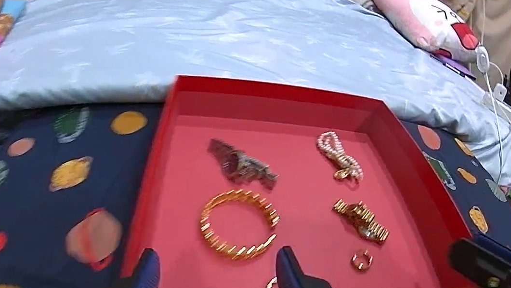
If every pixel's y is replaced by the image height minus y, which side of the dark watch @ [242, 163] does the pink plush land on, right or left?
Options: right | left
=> right
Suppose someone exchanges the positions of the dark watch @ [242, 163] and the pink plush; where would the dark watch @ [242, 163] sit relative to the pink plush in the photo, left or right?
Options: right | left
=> right
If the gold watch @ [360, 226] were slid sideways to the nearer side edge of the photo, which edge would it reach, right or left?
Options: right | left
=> right
